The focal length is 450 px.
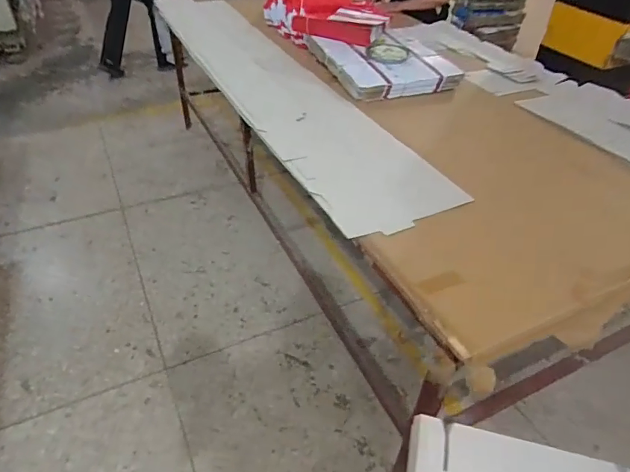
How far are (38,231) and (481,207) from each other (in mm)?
1850

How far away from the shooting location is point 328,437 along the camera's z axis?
136.6 centimetres

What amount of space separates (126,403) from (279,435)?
0.495 metres

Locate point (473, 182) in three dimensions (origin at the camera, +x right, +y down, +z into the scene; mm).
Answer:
(494, -166, 1389)

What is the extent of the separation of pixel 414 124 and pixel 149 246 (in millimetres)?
1216

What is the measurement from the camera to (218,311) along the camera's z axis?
1.715 m

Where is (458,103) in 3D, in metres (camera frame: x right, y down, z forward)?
(0.499, -0.461, 1.552)

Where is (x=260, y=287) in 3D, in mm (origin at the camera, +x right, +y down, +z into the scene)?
(-221, 209, 1812)

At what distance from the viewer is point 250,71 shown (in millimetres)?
1828

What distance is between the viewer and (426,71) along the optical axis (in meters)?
1.620

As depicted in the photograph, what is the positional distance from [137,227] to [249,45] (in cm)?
94.9

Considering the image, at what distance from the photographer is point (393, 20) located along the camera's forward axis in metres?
2.177

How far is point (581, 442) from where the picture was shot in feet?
4.472

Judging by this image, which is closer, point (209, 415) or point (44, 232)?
point (209, 415)

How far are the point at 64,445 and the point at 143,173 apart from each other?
1456 mm

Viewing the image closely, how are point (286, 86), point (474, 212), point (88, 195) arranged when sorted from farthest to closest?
point (88, 195), point (286, 86), point (474, 212)

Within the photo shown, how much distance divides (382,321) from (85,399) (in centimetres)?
102.4

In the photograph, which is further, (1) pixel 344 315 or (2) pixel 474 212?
(1) pixel 344 315

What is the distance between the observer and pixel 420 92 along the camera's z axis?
158.1 cm

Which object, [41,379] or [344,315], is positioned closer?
[41,379]

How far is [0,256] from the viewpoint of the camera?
1856 millimetres

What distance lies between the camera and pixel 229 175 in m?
2.431

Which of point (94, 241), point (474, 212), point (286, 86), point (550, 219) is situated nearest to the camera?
point (550, 219)
